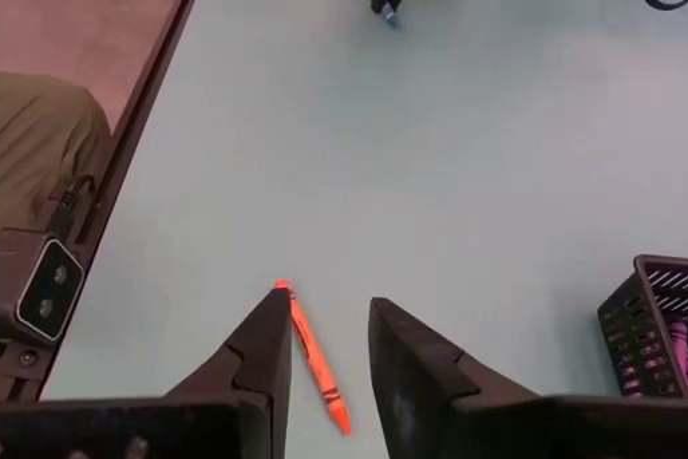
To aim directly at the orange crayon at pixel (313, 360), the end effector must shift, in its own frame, down.
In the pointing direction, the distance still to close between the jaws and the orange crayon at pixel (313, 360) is 10.3 cm.
